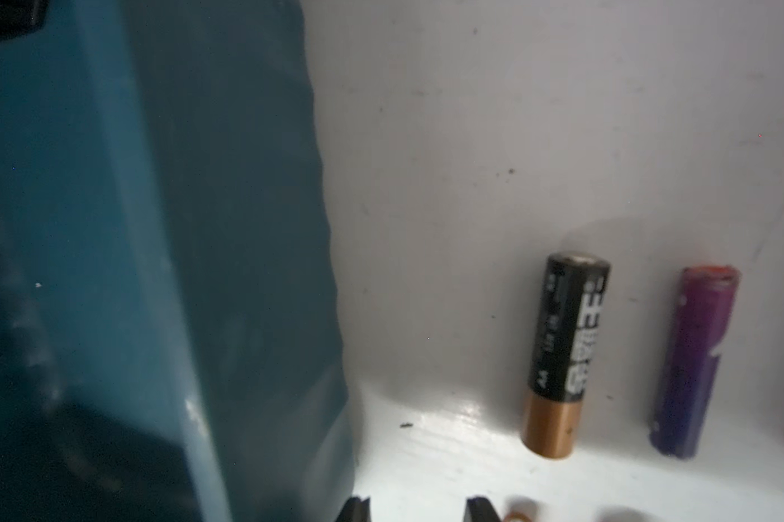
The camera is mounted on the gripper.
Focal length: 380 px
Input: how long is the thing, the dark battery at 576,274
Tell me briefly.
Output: The span of the dark battery at 576,274 along its longest direction is 1.8 in.
